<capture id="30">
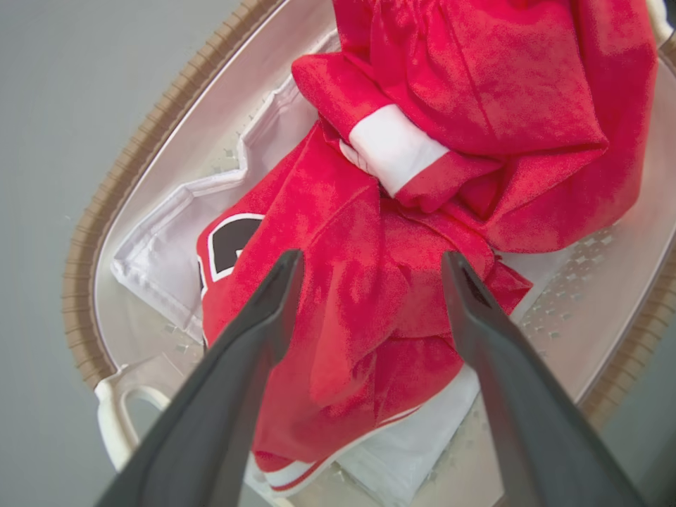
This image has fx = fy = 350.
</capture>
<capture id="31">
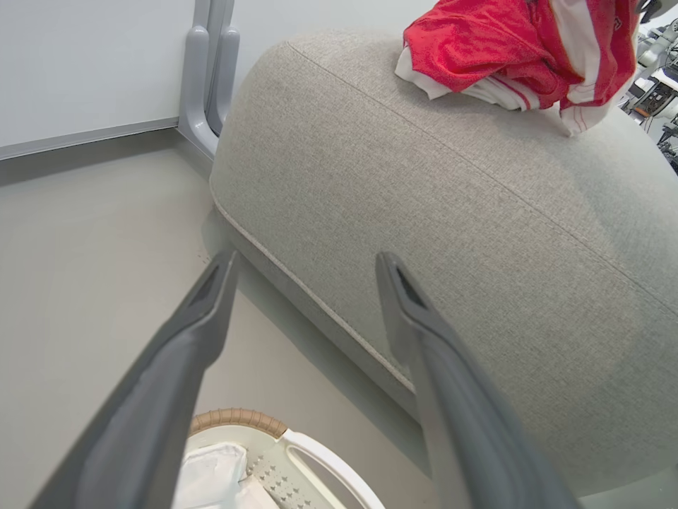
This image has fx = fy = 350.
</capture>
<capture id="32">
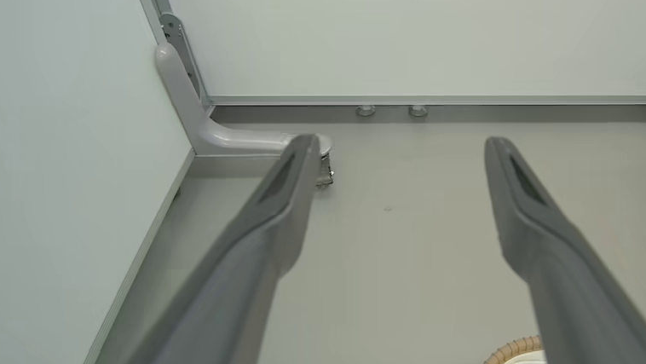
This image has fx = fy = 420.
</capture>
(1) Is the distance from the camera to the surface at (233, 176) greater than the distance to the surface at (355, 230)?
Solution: Yes
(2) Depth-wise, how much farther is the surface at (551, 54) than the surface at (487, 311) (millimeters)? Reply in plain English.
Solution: 84 millimeters more distance.
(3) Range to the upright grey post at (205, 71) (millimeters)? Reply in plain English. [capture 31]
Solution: It's about 534 millimeters away.
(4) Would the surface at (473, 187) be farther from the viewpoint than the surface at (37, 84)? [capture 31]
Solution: No
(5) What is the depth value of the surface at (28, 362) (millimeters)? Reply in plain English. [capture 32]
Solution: Around 378 millimeters.
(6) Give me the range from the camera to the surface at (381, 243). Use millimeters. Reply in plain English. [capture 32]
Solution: It's roughly 586 millimeters from the lens.
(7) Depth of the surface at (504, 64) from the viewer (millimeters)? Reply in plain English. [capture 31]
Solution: Roughly 292 millimeters.
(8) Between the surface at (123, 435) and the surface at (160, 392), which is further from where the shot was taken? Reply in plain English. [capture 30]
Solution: The surface at (160, 392), it's more distant.
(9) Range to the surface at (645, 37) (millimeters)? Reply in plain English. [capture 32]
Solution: The camera is 549 millimeters from the surface at (645, 37).
